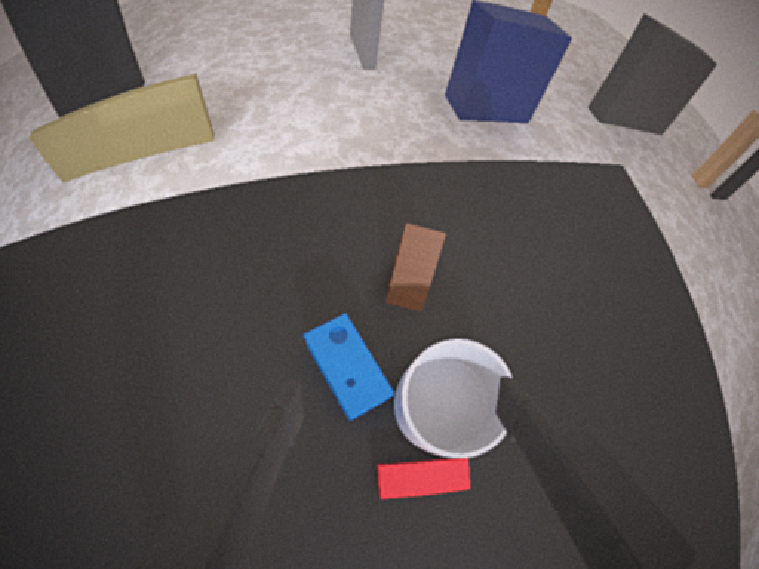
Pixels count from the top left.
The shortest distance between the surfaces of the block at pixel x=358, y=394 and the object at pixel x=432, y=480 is 2.0 inches.
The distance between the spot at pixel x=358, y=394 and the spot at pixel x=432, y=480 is 4.3 inches.
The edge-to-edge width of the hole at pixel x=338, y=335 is 0.7 inches.
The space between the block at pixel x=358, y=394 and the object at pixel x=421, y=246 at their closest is 2.1 inches.
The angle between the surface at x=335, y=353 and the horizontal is 0°.
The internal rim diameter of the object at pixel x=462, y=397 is 3.9 inches.
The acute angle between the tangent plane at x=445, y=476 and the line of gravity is 90°.
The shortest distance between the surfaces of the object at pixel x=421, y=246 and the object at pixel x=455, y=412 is 2.1 inches.
